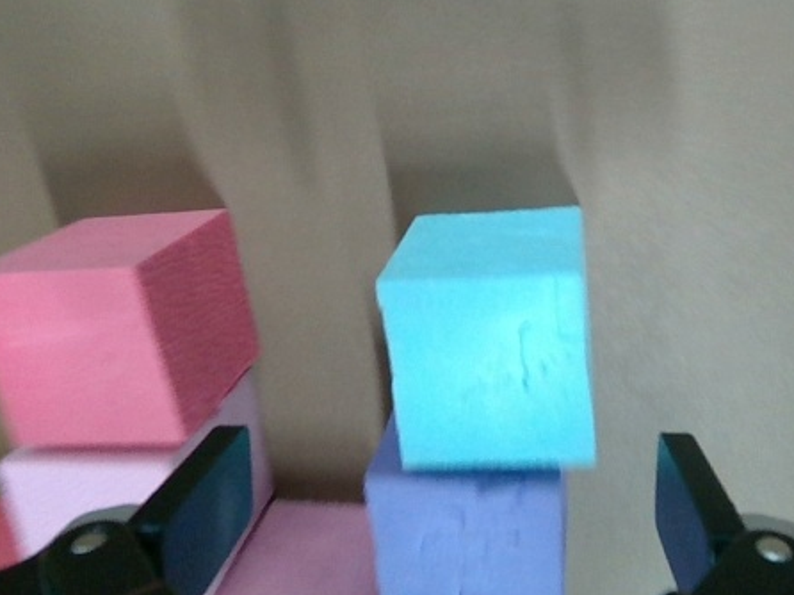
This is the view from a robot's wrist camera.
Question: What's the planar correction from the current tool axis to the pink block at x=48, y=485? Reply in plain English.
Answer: Move 0.134 m left and 0.032 m down.

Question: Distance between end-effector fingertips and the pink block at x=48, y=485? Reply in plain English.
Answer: Close to 0.147 m.

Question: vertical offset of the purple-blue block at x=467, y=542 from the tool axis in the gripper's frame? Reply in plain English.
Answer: 0.045 m down in the tool frame.

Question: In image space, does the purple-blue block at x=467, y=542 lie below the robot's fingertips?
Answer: Yes.

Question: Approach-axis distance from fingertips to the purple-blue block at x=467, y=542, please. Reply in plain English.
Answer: The purple-blue block at x=467, y=542 is 0.044 m ahead.

